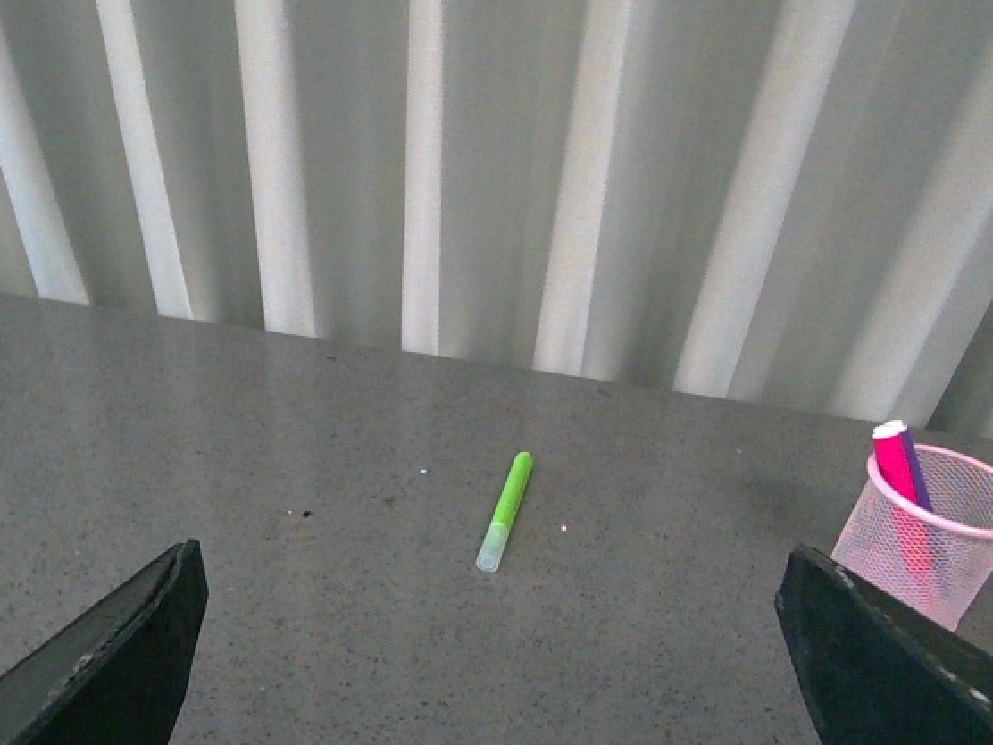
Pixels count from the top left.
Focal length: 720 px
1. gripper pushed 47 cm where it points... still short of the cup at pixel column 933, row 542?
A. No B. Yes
A.
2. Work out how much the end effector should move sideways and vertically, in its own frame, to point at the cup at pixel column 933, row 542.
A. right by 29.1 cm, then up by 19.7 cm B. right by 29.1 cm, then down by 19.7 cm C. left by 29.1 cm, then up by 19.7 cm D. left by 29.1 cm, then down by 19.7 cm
B.
